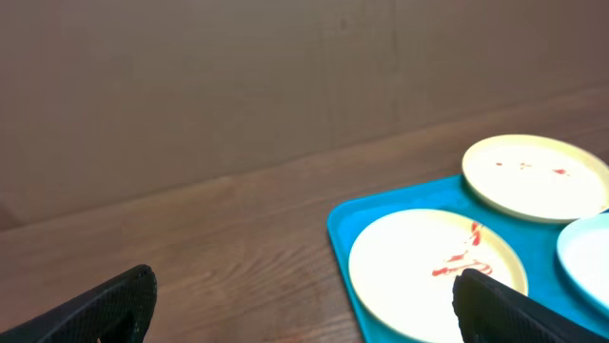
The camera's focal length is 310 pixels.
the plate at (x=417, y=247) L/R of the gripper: right
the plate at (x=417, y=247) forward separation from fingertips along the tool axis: 245mm
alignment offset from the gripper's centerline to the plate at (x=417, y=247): 144mm to the right, 190mm down
